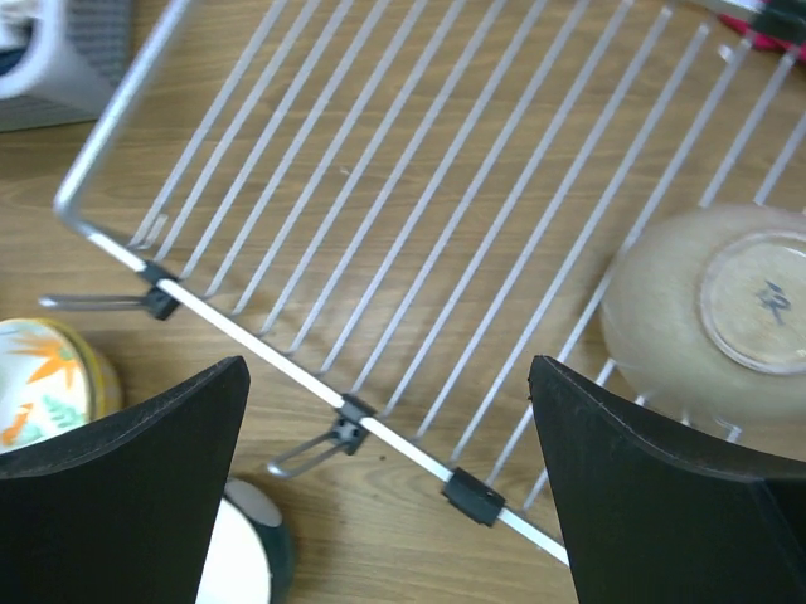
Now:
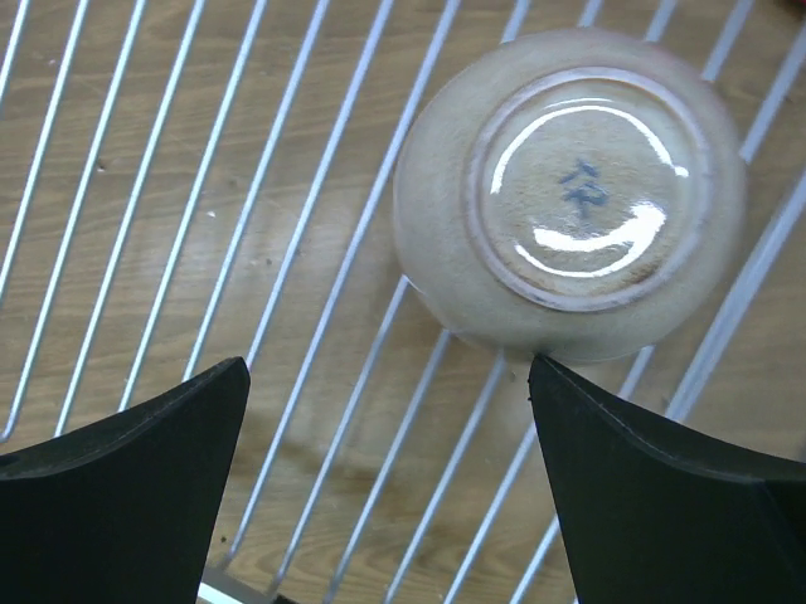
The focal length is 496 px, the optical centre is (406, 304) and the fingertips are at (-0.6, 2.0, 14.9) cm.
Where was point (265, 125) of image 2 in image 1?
[482, 153]
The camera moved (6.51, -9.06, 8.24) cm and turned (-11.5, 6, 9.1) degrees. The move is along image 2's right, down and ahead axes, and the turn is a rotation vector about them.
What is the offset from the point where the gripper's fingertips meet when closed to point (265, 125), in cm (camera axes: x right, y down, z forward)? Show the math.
In image 1: (482, 153)
Lens distortion: small
With the camera's turn undone = (482, 153) rotated by (11.5, -6, -9.1) degrees = (399, 31)
Parallax in x = 399 - 265 = 134 px
Pixels from centre = 399 - 406 = -7 px
Depth = (focal length × move right - pixels from centre × move ahead) / parallax = (496 × 6.51 - (-7) × 8.24) / 134 = (3228.96 - (-57.68)) / 134 = 3286.64 / 134 = 24.5 cm
Right of the camera ≈ -7.1 cm
Down from the camera ≈ -9.0 cm
From the fingertips = (right, down, depth) - fingertips = (-7.1, -9.0, 24.5) - (-0.6, 2.0, 14.9) = (-6.5, -11.0, 9.6) cm
Is that point where the fingertips would close? no
